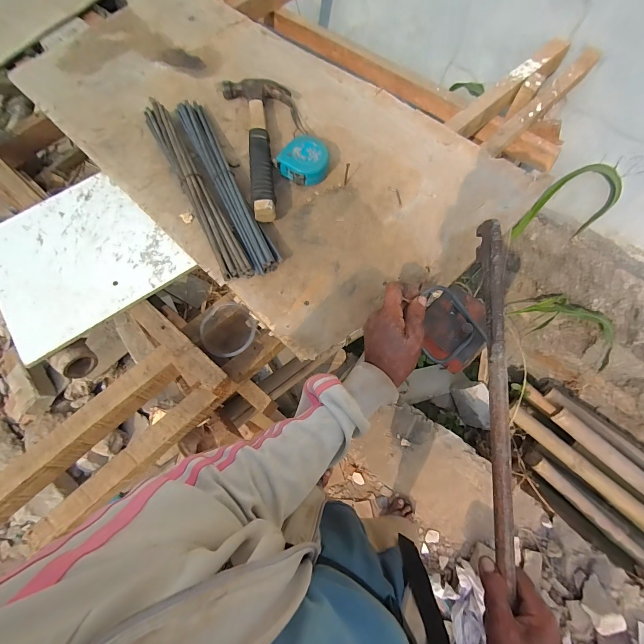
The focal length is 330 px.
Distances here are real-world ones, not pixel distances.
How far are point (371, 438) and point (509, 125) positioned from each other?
1111 millimetres

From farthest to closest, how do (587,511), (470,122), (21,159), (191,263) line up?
(587,511) → (21,159) → (470,122) → (191,263)

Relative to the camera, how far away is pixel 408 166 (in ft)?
1.946

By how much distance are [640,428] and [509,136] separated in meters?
1.473

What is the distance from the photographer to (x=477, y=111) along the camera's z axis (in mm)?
749

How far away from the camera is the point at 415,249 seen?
1.730ft

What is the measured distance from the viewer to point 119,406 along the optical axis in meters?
0.519

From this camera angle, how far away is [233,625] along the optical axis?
0.154 m

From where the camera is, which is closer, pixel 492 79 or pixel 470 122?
pixel 470 122

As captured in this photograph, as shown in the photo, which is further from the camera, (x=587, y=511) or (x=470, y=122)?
(x=587, y=511)

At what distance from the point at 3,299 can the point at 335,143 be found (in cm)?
60.5

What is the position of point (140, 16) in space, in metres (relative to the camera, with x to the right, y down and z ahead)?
(-0.422, -0.712, 0.801)

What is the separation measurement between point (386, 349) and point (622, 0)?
97.7cm

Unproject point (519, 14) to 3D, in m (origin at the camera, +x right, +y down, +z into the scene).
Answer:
(0.503, -0.779, 0.860)

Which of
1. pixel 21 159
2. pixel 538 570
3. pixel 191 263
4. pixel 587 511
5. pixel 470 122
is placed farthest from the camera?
pixel 587 511

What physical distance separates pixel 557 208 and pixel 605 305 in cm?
39.6

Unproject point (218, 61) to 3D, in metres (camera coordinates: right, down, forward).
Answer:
(-0.221, -0.560, 0.736)

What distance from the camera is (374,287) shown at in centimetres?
50.7

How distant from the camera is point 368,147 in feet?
2.023

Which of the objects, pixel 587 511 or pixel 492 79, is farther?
pixel 587 511

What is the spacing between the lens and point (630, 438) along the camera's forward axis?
148.3 cm

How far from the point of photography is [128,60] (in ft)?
2.470

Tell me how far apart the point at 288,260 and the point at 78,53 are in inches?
29.60
